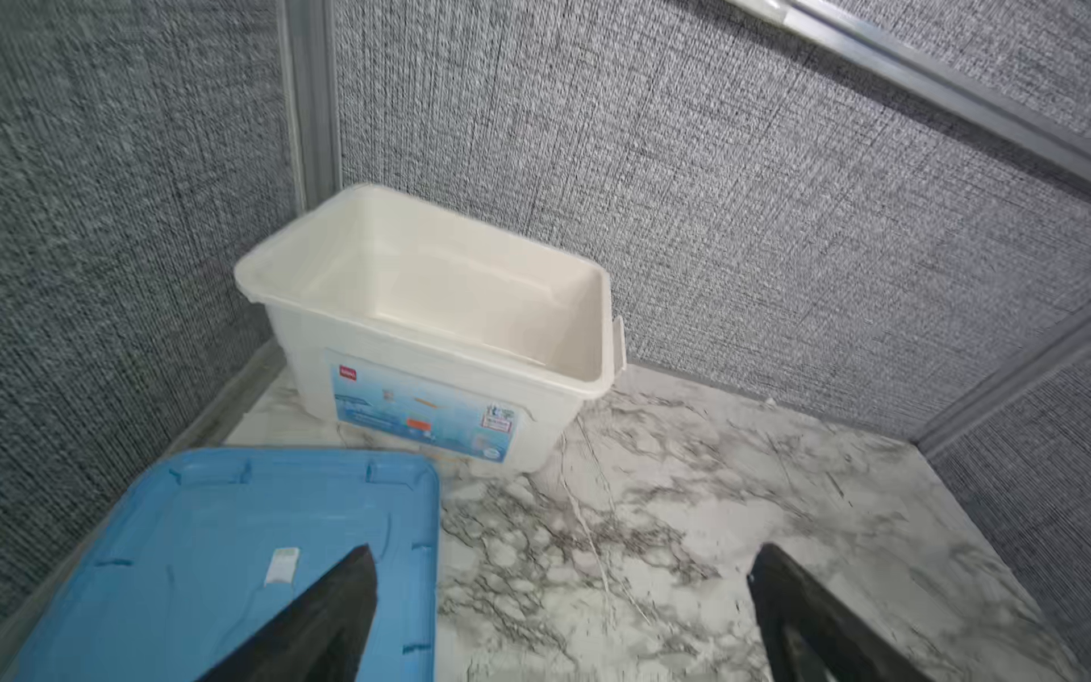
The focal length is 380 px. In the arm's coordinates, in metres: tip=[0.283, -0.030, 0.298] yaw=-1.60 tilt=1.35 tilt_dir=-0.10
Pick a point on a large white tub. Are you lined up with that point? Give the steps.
Large white tub: pixel (307, 354)
Spot straight below the gripper: below the image
Gap right in the image ≈ -0.176 m
Gap up in the image ≈ 0.225 m
Image right, in the arm's axes = (cos(yaw), sin(yaw)) = (cos(-1.60), sin(-1.60)) = (-0.029, -1.000)
Image up, in the arm's axes = (-sin(yaw), cos(yaw)) = (1.000, -0.029)
Move = gap right × image right + gap up × image up = -0.176 × (-0.029, -1.000) + 0.225 × (1.000, -0.029) = (0.230, 0.169) m
New position = tip + move = (0.283, -0.030) + (0.230, 0.169) = (0.513, 0.139) m
Length of the move = √(0.230² + 0.169²) = 0.285 m
Lined up (within 0.02 m)? 0.285 ≥ 0.02, so no
